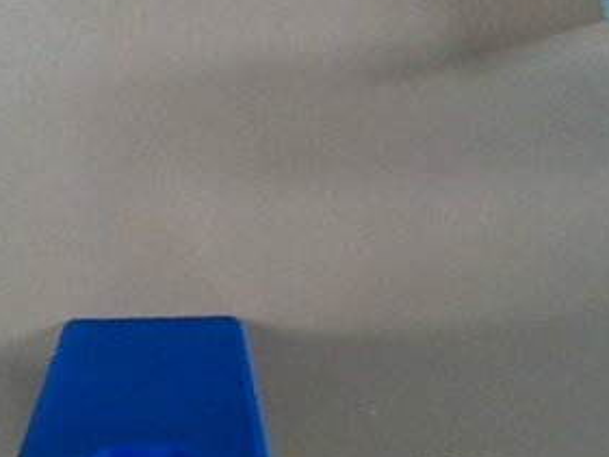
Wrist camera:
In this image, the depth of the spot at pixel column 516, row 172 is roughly 0.217m.
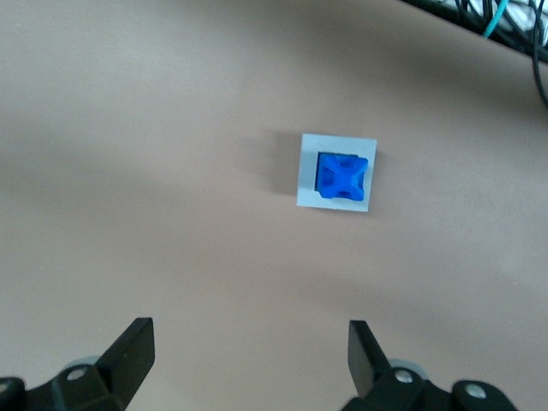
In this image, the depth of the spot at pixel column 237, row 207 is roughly 0.507m.
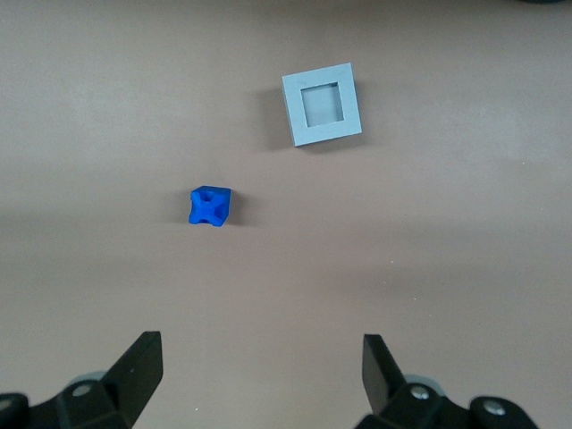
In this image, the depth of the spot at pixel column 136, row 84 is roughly 0.509m.
